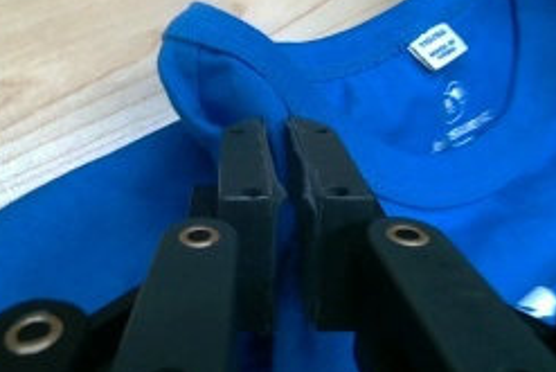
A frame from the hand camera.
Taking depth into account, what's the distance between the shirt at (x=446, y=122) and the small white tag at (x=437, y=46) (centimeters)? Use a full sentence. As the crow flies, the shirt at (x=446, y=122) to the small white tag at (x=437, y=46) is 2.5 centimeters.
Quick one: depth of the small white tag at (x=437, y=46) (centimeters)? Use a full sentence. The distance between the lens and the small white tag at (x=437, y=46) is 15.9 centimeters.
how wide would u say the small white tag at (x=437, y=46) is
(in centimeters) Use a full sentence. Edge to edge, the small white tag at (x=437, y=46) spans 1.2 centimeters.
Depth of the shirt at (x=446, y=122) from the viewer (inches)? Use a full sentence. Along the camera's viewing axis, the shirt at (x=446, y=122) is 6.1 inches out.
